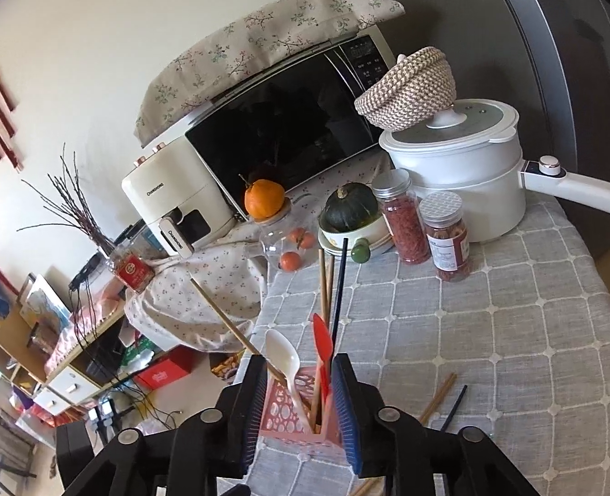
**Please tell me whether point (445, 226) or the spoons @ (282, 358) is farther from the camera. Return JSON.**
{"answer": "point (445, 226)"}

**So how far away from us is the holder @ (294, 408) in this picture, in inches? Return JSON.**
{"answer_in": 11.0}

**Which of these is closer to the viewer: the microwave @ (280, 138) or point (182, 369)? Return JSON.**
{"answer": "microwave @ (280, 138)"}

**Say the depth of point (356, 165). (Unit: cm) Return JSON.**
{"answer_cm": 62.6}

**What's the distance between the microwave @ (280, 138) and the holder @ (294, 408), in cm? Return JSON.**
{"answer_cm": 49.7}

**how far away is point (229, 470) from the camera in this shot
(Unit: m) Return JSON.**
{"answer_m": 0.056}

